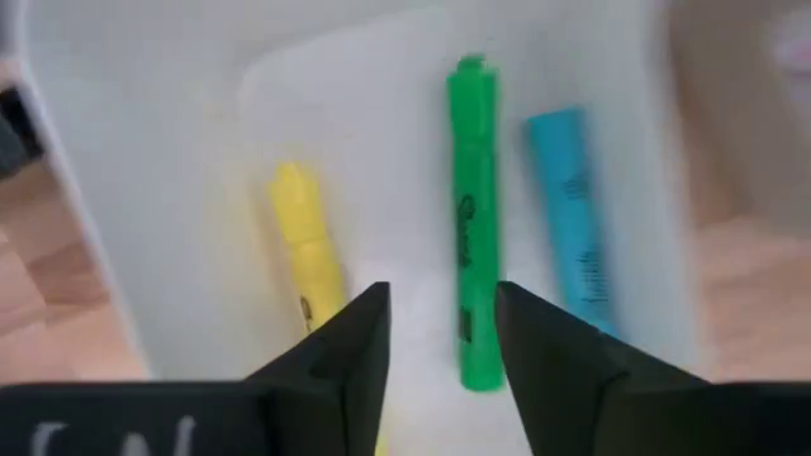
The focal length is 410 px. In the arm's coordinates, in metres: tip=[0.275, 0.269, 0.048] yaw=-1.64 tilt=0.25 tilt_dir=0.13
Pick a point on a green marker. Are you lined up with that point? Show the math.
Green marker: pixel (473, 227)
Going straight down, the gripper lands at: (442, 265)
Error right in the image ≈ 0.011 m
Error up in the image ≈ 0.017 m
Image right, in the arm's axes = (cos(yaw), sin(yaw)) = (cos(-1.64), sin(-1.64)) = (-0.069, -0.998)
Image up, in the arm's axes = (-sin(yaw), cos(yaw)) = (0.998, -0.069)
Move = error right * image right + error up * image up = 0.011 * (-0.069, -0.998) + 0.017 * (0.998, -0.069) = (0.016, -0.012) m
Goal = tip + move = (0.275, 0.269) + (0.016, -0.012) = (0.291, 0.257) m
Distance to move = sqrt(0.016^2 + (-0.012)^2) = 0.02000 m
Lined up (within 0.02 m)? 0.02000 >= 0.02, so no
